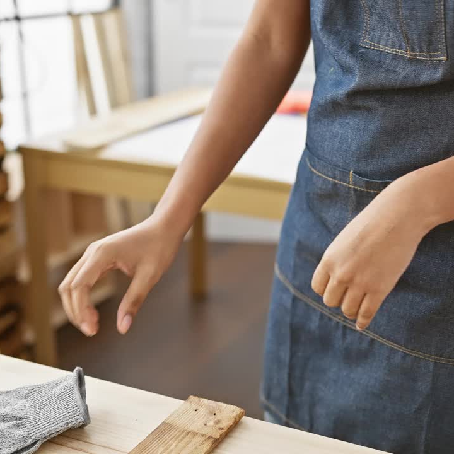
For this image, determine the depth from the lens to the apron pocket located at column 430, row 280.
161.9 cm
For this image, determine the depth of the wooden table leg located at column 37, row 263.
332.3 cm
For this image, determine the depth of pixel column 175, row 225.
162.4 cm
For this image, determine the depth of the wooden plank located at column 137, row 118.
357.5 cm
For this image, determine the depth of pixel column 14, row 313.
342.4 cm
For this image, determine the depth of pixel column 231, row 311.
427.4 cm
